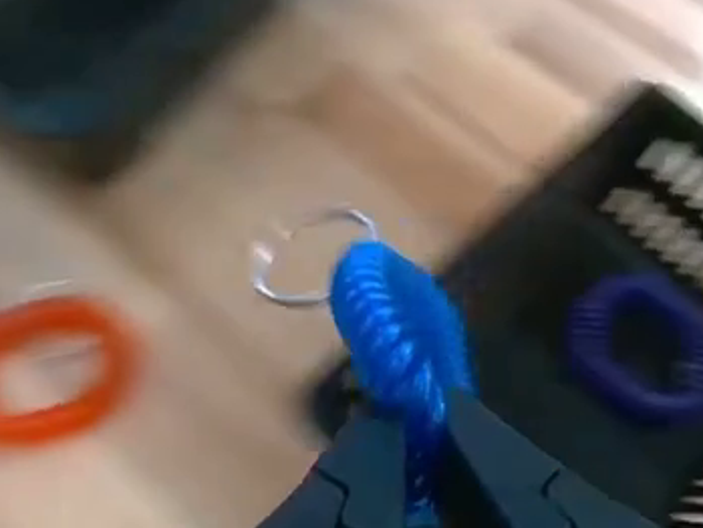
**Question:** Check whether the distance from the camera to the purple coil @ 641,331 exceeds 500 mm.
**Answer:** No.

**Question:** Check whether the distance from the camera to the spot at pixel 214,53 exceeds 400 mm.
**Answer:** No.

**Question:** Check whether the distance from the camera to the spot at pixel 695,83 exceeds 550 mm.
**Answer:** No.

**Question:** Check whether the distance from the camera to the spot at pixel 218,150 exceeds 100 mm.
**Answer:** Yes.

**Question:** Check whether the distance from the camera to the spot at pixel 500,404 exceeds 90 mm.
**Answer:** Yes.

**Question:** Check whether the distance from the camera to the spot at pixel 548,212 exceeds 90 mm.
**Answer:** Yes.

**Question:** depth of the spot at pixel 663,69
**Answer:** The camera is 292 mm from the spot at pixel 663,69.

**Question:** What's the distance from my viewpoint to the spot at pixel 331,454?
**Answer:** 78 mm.

